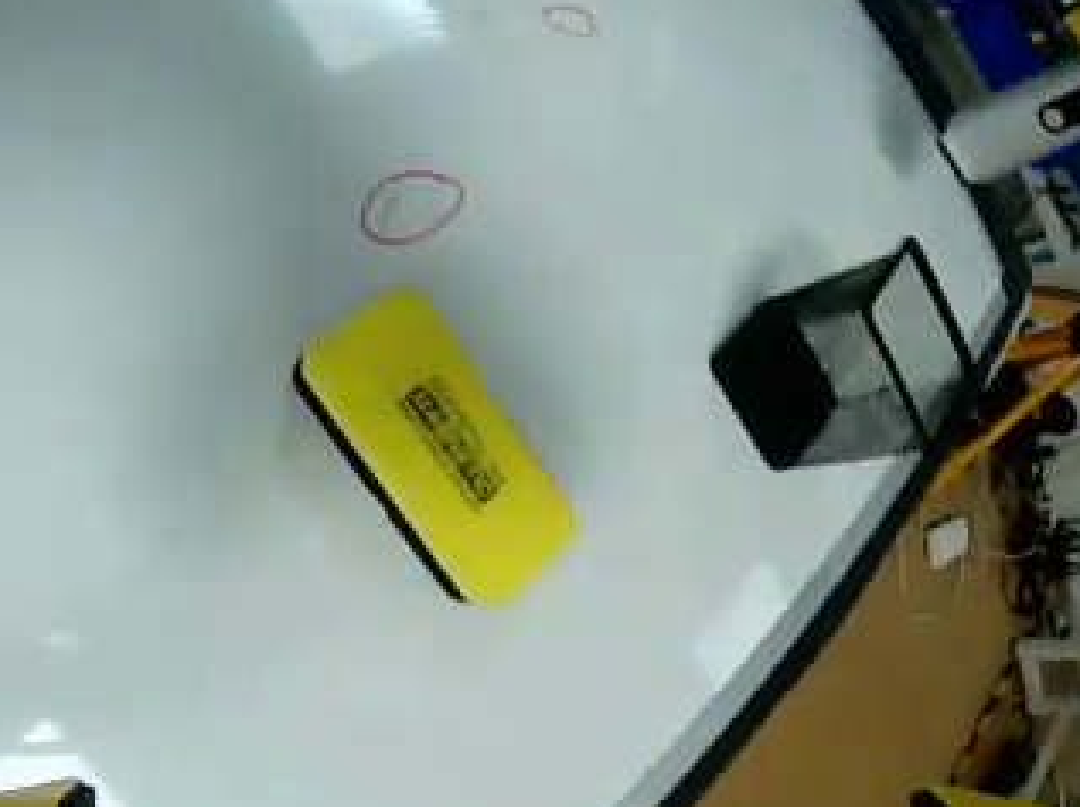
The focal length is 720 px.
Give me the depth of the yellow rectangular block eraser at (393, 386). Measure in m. I'd say 0.233 m.
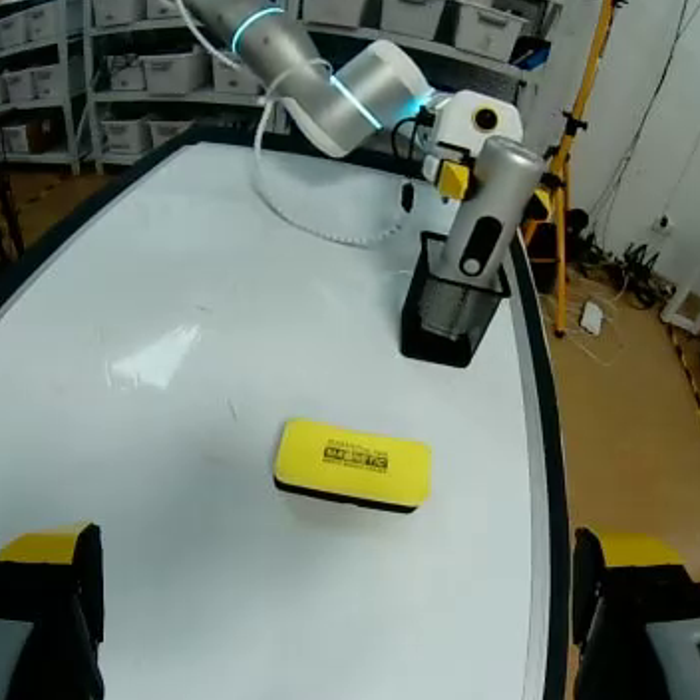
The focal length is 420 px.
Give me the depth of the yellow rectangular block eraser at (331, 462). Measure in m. I'd say 0.286 m.
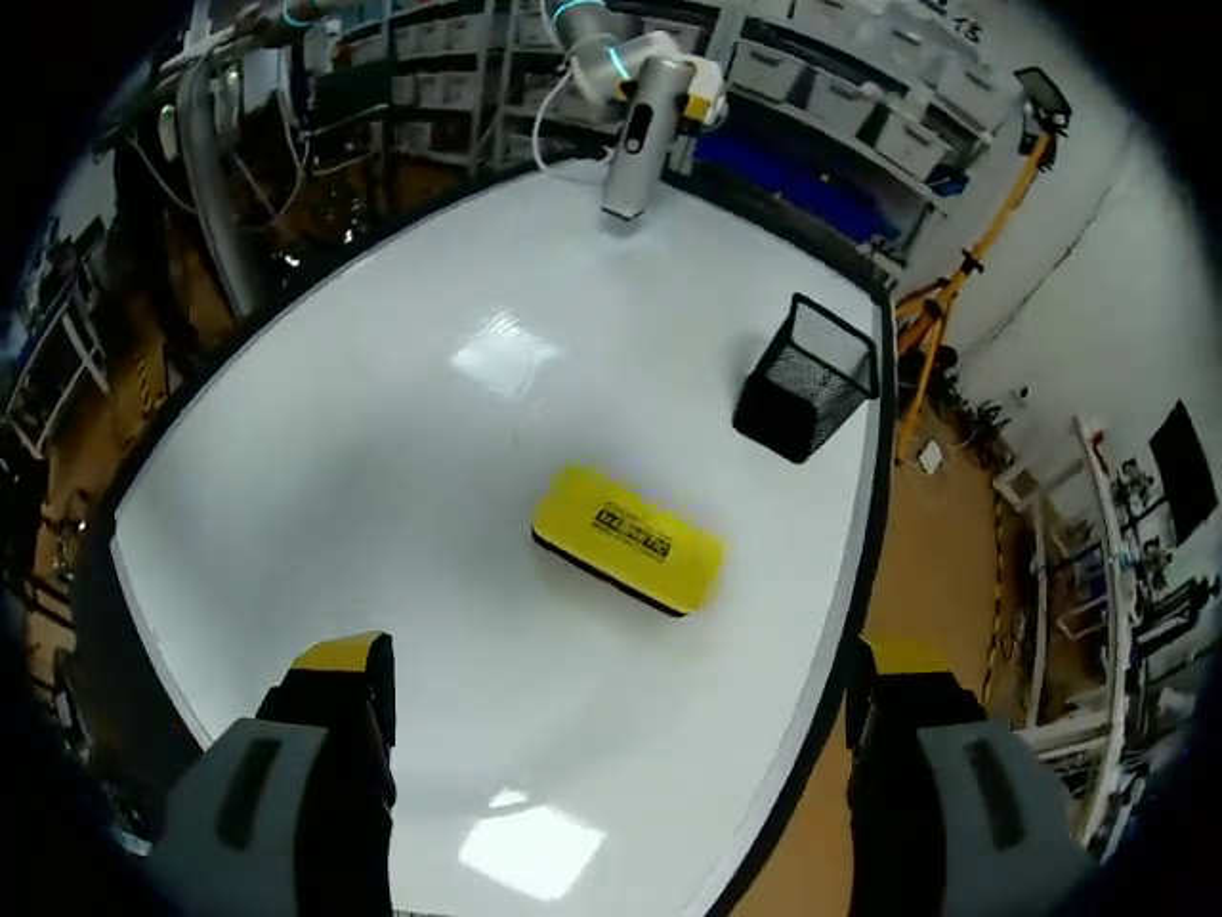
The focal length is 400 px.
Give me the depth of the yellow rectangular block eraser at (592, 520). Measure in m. I'd say 0.225 m.
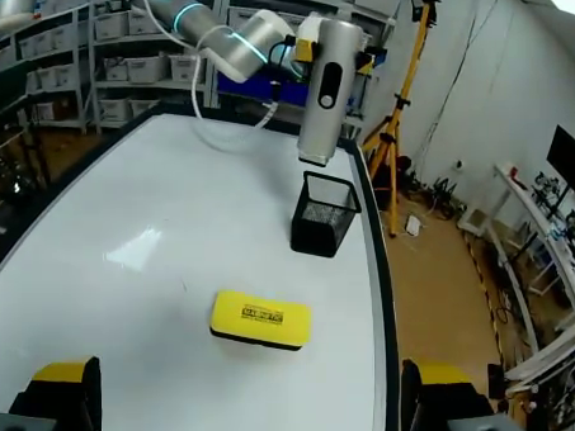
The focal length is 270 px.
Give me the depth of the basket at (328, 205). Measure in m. I'd say 0.323 m.
